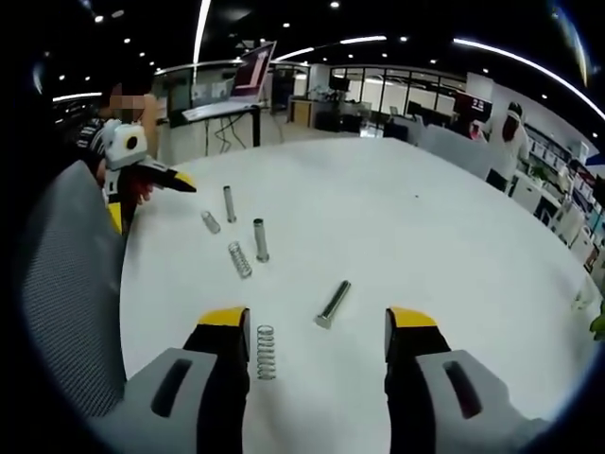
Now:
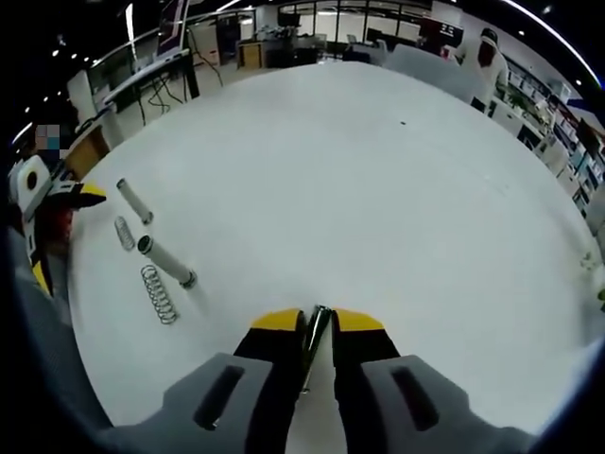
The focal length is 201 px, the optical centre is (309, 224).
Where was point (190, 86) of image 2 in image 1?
[254, 134]
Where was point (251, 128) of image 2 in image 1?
[310, 183]
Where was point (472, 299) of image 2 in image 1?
[444, 304]
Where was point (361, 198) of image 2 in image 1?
[377, 238]
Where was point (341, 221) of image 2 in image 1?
[362, 247]
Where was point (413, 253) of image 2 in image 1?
[404, 271]
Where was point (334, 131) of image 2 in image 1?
[366, 197]
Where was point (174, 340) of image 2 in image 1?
[243, 289]
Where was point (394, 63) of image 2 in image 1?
[428, 144]
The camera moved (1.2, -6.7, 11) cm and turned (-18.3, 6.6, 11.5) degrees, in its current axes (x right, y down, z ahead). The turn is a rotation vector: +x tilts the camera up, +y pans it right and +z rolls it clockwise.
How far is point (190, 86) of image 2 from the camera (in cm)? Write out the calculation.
Same point in image 1: (254, 134)
Lens distortion: too large to triangulate
Depth ≈ 54.1 cm
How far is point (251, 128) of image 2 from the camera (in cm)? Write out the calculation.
Same point in image 1: (310, 183)
Lens distortion: too large to triangulate
Depth ≈ 27.7 cm
